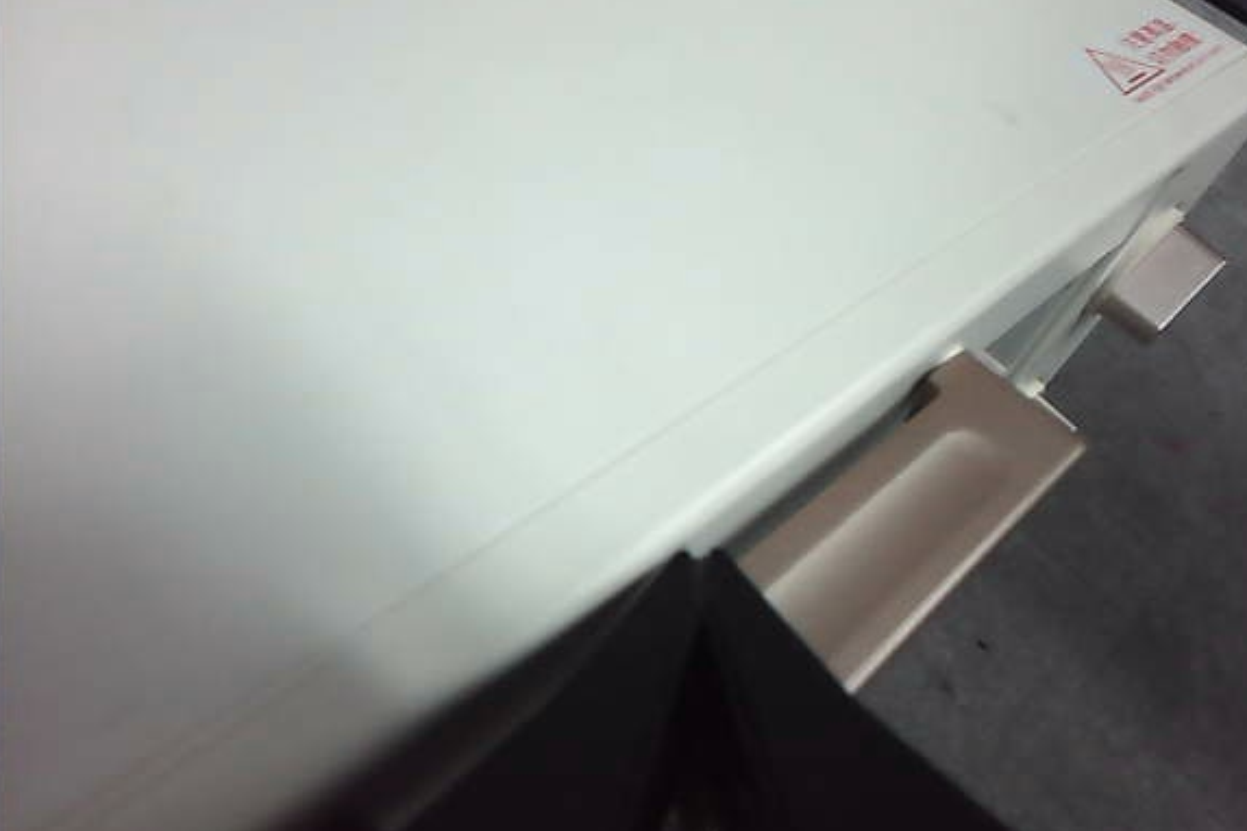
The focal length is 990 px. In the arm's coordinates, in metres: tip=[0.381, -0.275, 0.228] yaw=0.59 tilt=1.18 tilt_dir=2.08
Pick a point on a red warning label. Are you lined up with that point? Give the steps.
Red warning label: at (1154, 59)
Spot straight below the gripper: (710, 577)
Offset right in the picture ≈ 0.106 m
Offset up in the picture ≈ 0.146 m
Picture right, in the arm's axes = (cos(yaw), sin(yaw)) = (cos(0.59), sin(0.59)) = (0.831, 0.556)
Picture up, in the arm's axes = (-sin(yaw), cos(yaw)) = (-0.556, 0.831)
Move = offset right × picture right + offset up × picture up = 0.106 × (0.831, 0.556) + 0.146 × (-0.556, 0.831) = (0.007, 0.180) m
Goal = tip + move = (0.381, -0.275) + (0.007, 0.180) = (0.388, -0.095) m
Length of the move = √(0.007² + 0.180²) = 0.180 m
Lined up (within 0.02 m)? 0.180 ≥ 0.02, so no
